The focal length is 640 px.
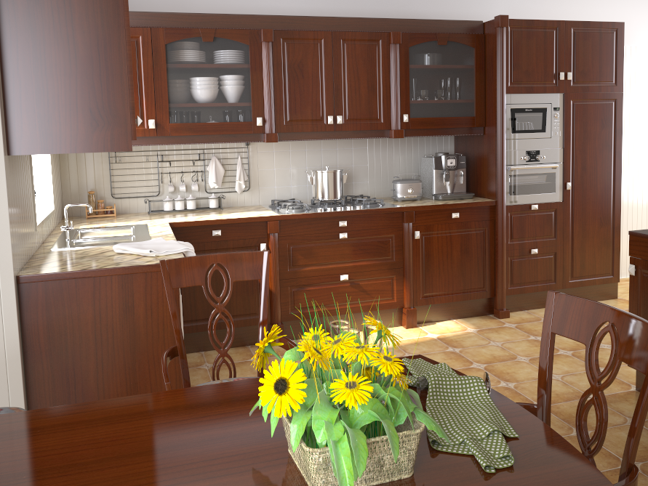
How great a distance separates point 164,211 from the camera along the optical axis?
4.20 metres

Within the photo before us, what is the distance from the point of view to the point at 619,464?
253 centimetres

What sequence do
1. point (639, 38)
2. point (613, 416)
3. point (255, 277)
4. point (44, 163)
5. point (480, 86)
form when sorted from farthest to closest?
point (639, 38) > point (480, 86) > point (44, 163) > point (613, 416) > point (255, 277)

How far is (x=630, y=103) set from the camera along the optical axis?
5261 millimetres

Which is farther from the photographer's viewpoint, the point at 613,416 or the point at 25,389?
the point at 613,416

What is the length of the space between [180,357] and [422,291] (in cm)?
261

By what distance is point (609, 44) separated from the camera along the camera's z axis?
4.45 m

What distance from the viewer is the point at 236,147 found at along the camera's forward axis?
4.35m

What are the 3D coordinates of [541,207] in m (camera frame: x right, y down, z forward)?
(1.53, -0.25, 4.49)

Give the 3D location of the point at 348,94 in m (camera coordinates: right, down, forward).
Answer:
(0.16, -0.96, 4.07)

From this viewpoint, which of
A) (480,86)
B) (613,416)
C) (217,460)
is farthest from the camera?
(480,86)

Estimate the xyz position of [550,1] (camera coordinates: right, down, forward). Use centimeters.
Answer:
(177, -189, 490)

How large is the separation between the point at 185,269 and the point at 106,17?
3.55ft

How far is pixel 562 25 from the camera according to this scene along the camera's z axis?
432 centimetres

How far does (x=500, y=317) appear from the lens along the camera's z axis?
4416 millimetres

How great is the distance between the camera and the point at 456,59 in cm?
426

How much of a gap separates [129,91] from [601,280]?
371 centimetres

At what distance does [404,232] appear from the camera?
419 centimetres

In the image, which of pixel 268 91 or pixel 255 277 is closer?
pixel 255 277

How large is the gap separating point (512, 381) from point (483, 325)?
0.97 meters

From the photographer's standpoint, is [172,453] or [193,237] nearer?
[172,453]

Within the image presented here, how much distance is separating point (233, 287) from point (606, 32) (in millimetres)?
3135

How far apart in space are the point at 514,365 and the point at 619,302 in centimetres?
162
